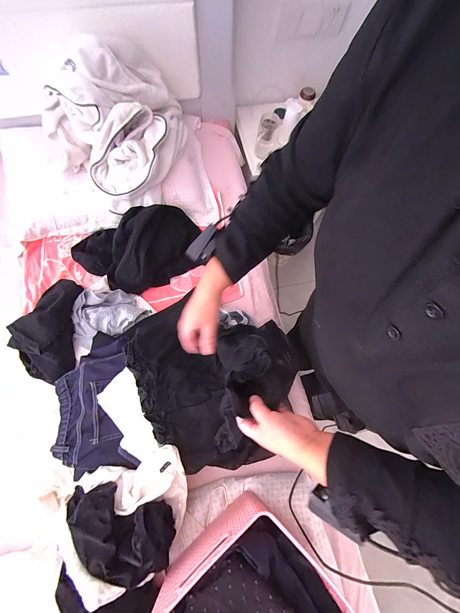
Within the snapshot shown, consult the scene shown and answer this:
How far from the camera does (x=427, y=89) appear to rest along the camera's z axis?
0.16 meters

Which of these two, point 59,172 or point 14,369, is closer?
point 14,369

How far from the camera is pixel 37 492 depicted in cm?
64.6

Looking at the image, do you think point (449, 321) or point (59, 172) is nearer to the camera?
point (449, 321)

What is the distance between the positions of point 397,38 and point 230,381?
403 mm

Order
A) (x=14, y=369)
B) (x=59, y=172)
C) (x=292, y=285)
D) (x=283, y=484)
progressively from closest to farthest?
(x=283, y=484) < (x=14, y=369) < (x=59, y=172) < (x=292, y=285)

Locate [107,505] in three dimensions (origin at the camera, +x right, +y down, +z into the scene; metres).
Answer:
(-0.265, 0.431, 0.530)

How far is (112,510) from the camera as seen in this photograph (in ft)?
1.73

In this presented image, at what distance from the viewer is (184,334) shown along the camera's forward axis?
47.3 cm

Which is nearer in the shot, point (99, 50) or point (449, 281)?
point (449, 281)

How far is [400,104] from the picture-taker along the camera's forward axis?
17.0cm

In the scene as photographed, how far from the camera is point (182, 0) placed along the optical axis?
0.76 m

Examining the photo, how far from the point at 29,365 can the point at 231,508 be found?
2.258 ft

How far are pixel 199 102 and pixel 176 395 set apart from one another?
3.470ft

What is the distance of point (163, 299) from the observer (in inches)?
33.18

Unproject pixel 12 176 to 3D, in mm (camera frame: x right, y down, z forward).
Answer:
(-758, -454, 854)

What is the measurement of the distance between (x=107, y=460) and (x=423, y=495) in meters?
0.62

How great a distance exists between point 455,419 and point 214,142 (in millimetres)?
1122

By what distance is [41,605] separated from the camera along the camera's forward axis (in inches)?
21.08

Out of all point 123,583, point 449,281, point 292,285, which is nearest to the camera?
point 449,281

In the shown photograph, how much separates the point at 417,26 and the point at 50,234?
1037 mm

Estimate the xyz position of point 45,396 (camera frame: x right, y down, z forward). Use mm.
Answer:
(-545, 266, 723)

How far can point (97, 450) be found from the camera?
23.27 inches
